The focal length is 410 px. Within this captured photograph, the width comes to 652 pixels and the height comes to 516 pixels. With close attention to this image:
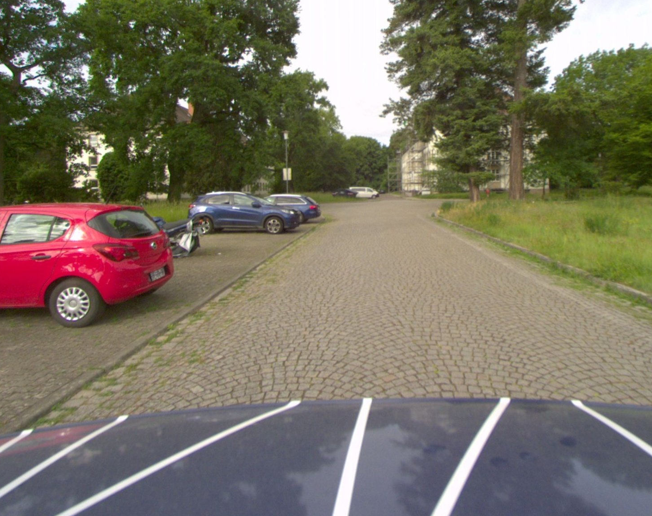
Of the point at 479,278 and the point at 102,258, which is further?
the point at 479,278

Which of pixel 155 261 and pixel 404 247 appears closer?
pixel 155 261

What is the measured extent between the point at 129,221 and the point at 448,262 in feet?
20.7

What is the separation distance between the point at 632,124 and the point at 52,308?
122ft

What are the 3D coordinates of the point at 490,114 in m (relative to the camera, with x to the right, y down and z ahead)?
(10.80, -9.27, 24.50)

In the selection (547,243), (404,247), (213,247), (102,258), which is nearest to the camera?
(102,258)

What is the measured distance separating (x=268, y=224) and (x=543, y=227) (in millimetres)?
9440

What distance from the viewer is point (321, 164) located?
71049mm

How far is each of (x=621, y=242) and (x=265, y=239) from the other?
35.5 ft

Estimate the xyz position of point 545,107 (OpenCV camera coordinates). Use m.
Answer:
(12.59, -8.52, 21.05)

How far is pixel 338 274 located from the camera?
8034 mm

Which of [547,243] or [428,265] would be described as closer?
[428,265]

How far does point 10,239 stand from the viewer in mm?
5579

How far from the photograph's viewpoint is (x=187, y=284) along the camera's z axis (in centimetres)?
814

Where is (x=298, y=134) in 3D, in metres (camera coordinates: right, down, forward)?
(-4.25, -20.99, 67.61)

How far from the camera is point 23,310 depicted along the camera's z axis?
210 inches

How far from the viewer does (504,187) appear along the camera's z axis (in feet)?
191

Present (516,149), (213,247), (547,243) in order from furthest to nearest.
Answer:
(516,149) > (213,247) > (547,243)

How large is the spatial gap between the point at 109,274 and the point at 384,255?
247 inches

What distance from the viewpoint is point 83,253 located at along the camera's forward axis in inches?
208

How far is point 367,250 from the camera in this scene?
11039mm

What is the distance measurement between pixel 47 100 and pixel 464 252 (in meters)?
25.3

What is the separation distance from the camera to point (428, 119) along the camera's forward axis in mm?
25148
